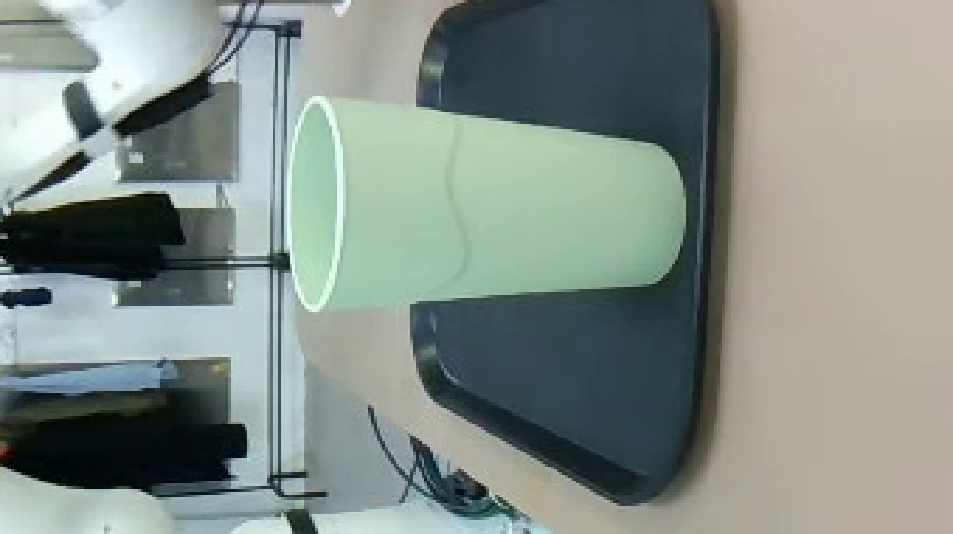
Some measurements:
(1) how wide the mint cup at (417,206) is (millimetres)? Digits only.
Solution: 72
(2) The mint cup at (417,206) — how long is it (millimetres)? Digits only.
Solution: 174
